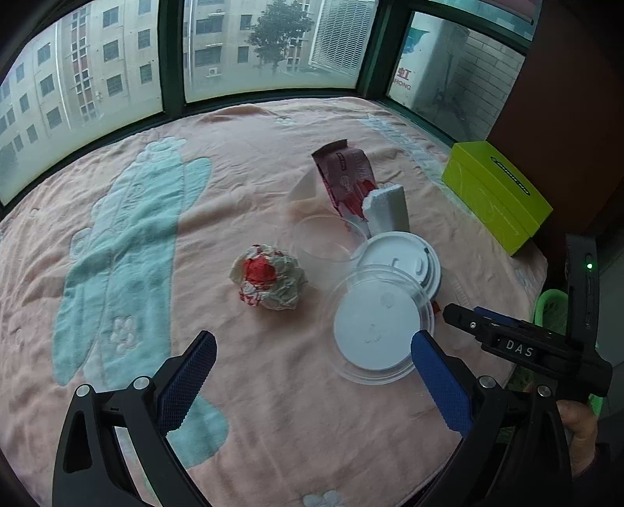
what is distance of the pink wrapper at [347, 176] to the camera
about 0.258 m
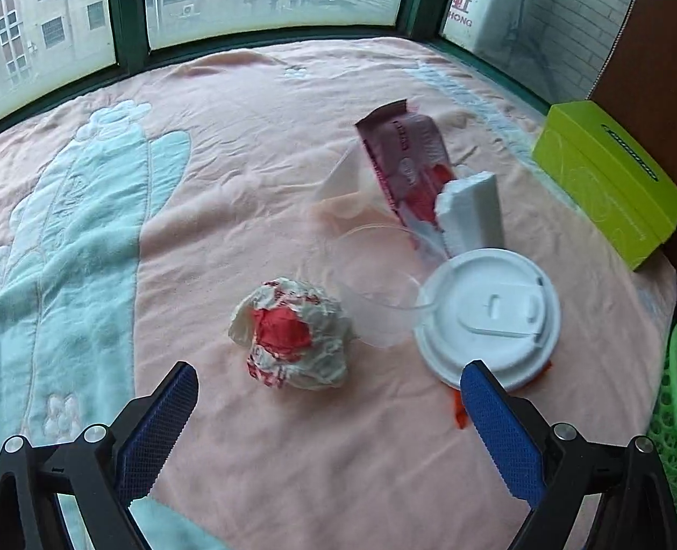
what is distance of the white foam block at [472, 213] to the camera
about 0.208 m
